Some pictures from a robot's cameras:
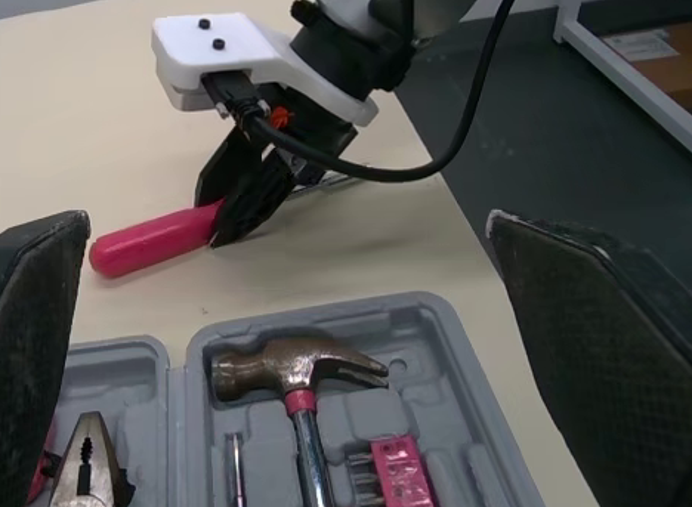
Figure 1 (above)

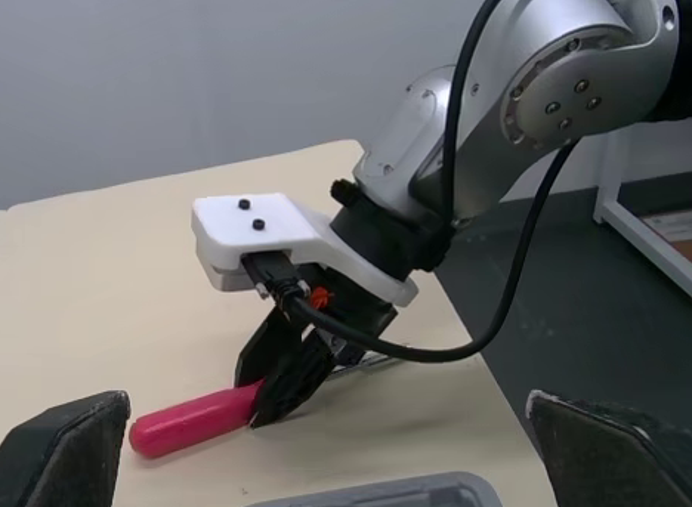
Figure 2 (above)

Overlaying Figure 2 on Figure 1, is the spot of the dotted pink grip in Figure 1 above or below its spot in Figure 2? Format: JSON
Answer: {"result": "above"}
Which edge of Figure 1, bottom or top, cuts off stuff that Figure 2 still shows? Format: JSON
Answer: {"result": "top"}
